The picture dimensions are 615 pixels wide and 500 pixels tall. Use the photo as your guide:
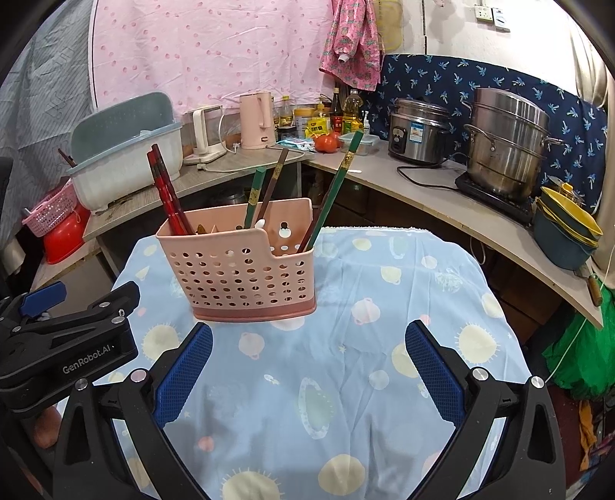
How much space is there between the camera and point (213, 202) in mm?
851

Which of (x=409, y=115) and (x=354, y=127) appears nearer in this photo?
(x=409, y=115)

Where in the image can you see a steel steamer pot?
(507, 142)

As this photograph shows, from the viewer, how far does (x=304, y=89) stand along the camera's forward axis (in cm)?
102.9

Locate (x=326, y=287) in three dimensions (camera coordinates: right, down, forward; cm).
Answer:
(2.7, 4.4, 36.1)

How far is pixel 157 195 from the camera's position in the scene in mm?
565

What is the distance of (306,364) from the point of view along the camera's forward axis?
0.266 metres

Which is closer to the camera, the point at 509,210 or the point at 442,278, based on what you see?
the point at 442,278

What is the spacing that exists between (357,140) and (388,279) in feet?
0.760

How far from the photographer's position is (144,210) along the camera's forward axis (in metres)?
0.518

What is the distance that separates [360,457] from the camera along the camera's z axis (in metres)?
0.174

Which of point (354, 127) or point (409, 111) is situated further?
point (354, 127)

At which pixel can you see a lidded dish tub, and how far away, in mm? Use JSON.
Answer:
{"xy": [127, 154], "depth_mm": 479}

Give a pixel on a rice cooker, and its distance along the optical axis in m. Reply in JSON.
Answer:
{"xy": [417, 130], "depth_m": 0.722}

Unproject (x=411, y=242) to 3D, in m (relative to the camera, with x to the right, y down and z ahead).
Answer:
(0.193, -0.032, 0.422)

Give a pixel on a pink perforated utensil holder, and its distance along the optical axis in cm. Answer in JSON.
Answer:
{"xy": [238, 269], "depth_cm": 26.3}

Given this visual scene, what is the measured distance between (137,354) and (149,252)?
43.9 cm

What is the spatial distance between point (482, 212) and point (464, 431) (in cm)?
68.4

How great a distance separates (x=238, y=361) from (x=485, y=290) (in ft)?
1.277

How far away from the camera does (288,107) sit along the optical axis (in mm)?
1009

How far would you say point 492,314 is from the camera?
0.916ft

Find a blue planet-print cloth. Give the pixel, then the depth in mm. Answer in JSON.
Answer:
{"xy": [346, 307], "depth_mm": 331}
